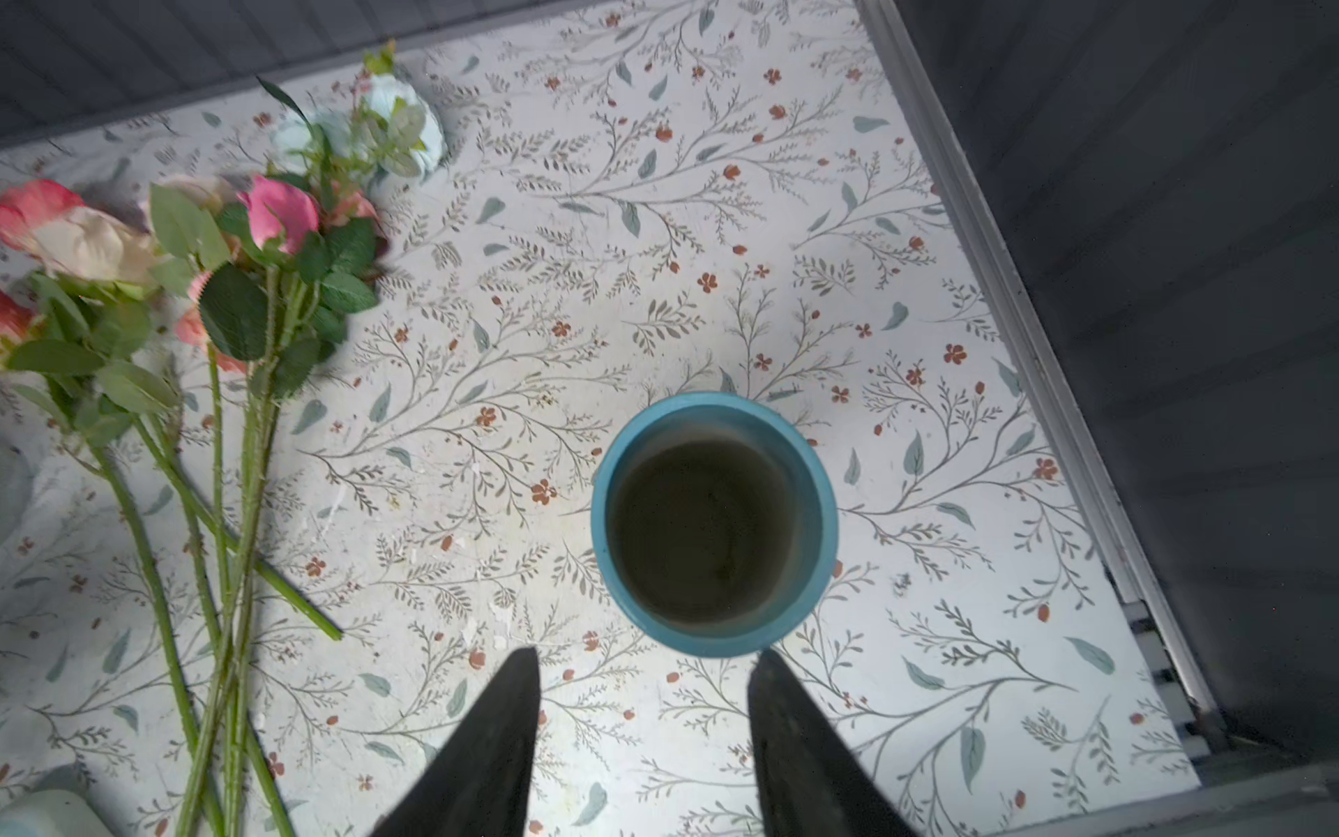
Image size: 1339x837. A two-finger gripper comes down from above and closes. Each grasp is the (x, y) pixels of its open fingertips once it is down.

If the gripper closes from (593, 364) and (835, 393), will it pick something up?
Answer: No

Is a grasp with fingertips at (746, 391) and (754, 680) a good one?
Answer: Yes

